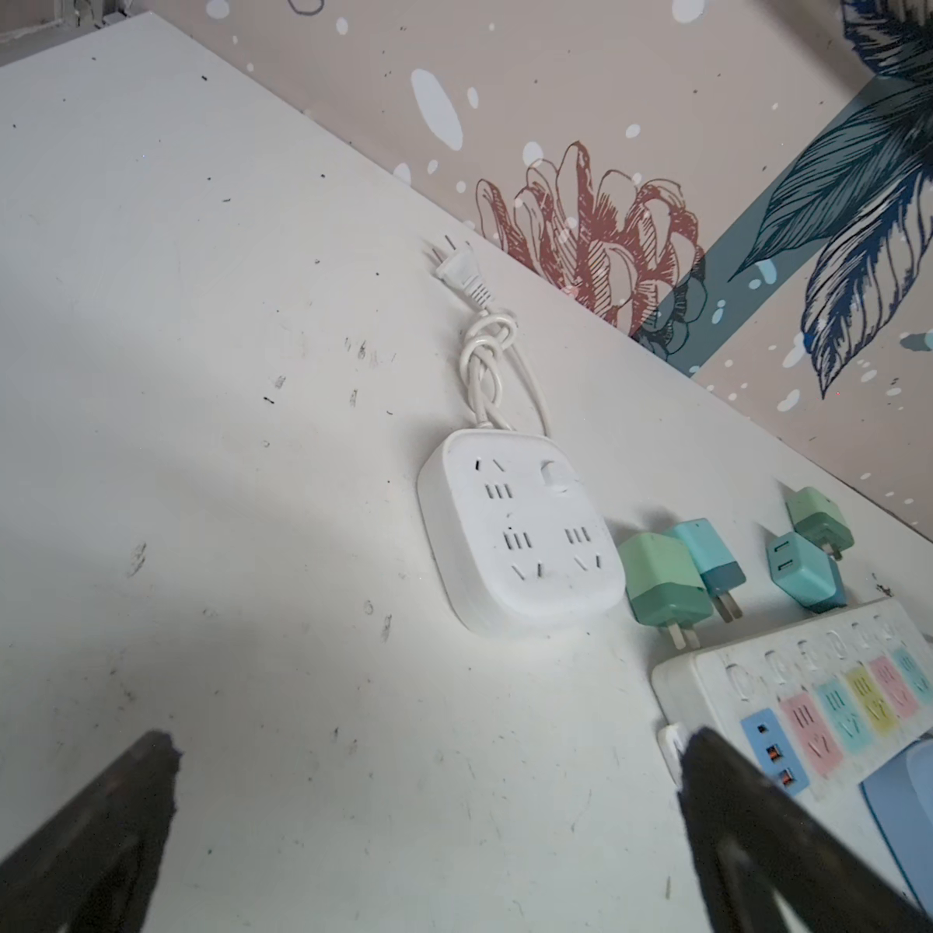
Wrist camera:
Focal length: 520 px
To drag a cursor across this photo from the power strip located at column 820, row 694 to the plug adapter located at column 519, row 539, which way would you move the mouse, right or left?
left
If I crop the image to keep only what lies left of the gripper, will the plug adapter still be in the crop?
no
